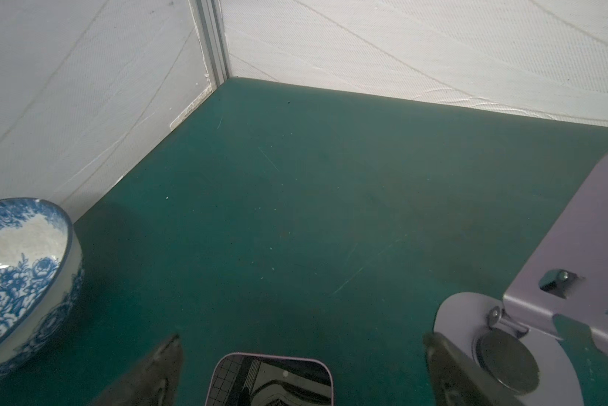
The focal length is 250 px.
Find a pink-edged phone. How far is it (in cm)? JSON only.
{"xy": [270, 395], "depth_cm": 14.4}
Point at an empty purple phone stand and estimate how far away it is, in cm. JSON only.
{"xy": [585, 263], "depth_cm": 10.8}
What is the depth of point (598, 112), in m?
0.324
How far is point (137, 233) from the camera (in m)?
0.220
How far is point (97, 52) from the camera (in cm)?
26.2
